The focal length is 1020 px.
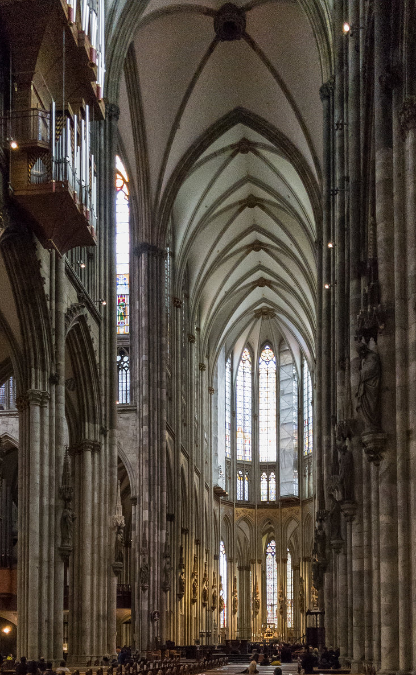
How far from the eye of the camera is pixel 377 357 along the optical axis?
1373cm

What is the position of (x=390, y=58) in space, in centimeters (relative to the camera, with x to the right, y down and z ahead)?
(255, -391, 1452)

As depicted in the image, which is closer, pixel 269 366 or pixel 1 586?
pixel 1 586

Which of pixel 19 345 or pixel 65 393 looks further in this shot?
pixel 65 393

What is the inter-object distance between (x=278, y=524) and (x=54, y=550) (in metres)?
41.6

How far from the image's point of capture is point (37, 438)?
24.4 meters

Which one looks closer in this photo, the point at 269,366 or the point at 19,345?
the point at 19,345

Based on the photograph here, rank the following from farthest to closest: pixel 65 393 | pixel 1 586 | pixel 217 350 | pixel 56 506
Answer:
1. pixel 217 350
2. pixel 1 586
3. pixel 65 393
4. pixel 56 506

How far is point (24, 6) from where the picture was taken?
21456mm

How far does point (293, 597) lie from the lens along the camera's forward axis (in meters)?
62.4

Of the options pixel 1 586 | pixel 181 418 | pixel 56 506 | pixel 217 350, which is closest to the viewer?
pixel 56 506

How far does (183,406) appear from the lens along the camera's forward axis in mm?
49114

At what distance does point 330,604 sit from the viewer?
98.1 feet

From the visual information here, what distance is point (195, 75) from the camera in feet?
126

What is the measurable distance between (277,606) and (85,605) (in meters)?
36.8

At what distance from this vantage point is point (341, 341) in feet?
83.9

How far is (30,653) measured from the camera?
22.8 m

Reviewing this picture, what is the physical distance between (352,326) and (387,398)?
676 centimetres

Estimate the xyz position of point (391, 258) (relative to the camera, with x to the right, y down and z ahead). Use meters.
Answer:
(2.60, -1.12, 14.51)

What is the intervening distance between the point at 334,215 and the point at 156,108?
43.0 ft

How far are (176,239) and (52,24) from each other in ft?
80.7

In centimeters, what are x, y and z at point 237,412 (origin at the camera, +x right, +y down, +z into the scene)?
(187, 482, 6555)

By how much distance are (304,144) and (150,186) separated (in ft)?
20.4
